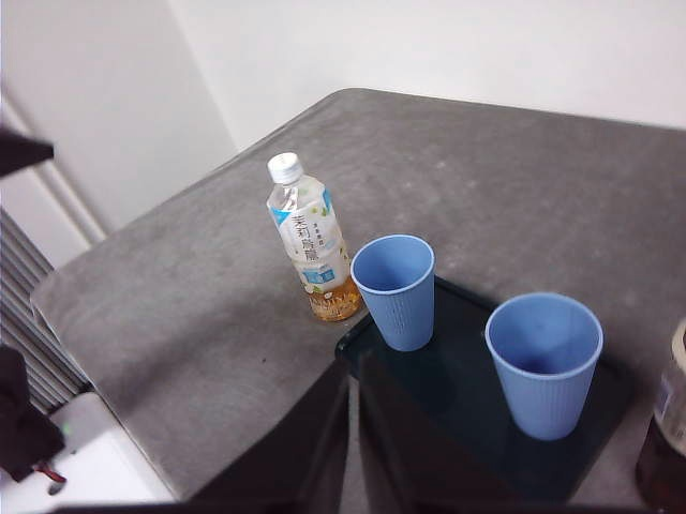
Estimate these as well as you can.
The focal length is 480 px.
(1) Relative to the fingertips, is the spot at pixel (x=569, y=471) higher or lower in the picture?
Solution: Lower.
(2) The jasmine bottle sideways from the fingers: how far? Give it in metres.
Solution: 0.042 metres left.
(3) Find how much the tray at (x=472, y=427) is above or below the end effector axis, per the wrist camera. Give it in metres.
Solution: 0.233 metres down.
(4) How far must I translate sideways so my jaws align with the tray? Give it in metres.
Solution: 0.109 metres right.
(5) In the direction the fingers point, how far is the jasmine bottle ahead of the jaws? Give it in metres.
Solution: 0.368 metres.
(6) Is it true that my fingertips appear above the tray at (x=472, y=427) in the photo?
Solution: Yes.
